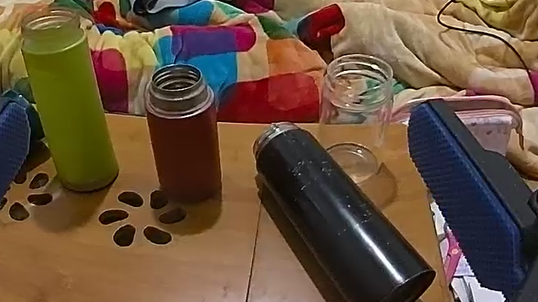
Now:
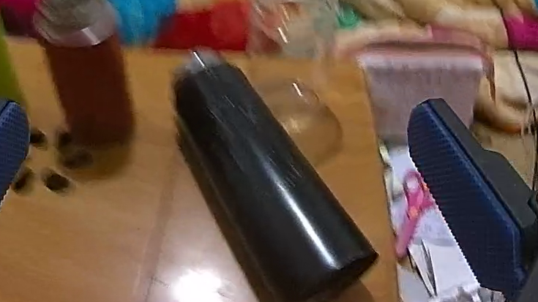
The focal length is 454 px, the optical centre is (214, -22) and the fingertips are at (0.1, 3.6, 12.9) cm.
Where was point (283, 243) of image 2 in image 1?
[359, 268]
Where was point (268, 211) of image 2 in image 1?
[345, 244]
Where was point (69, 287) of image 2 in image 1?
out of view
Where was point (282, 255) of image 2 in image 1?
[359, 278]
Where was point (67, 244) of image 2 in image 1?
[171, 285]
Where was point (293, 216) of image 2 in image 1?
[367, 246]
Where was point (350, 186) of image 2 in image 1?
[408, 225]
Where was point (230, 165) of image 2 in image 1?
[312, 211]
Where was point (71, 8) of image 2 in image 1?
[175, 86]
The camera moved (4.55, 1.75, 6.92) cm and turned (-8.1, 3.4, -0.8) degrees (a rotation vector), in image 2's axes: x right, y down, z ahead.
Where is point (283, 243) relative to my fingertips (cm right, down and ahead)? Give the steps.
Same point in image 1: (359, 268)
Lens distortion: too large to triangulate
Estimated depth ≈ 21.8 cm
Right of the camera ≈ 3.8 cm
Down from the camera ≈ 14.7 cm
From the fingertips = (right, down, depth) - fingertips = (3.8, 14.7, 21.8) - (0.1, 3.6, 12.9) = (3.7, 11.1, 8.9) cm
Would closing now pinch that exact spot? no
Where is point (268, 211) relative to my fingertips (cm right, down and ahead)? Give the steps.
Same point in image 1: (345, 244)
Lens distortion: too large to triangulate
Estimated depth ≈ 23.7 cm
Right of the camera ≈ 3.1 cm
Down from the camera ≈ 13.6 cm
From the fingertips = (right, down, depth) - fingertips = (3.1, 13.6, 23.7) - (0.1, 3.6, 12.9) = (3.0, 10.0, 10.8) cm
Would closing now pinch that exact spot? no
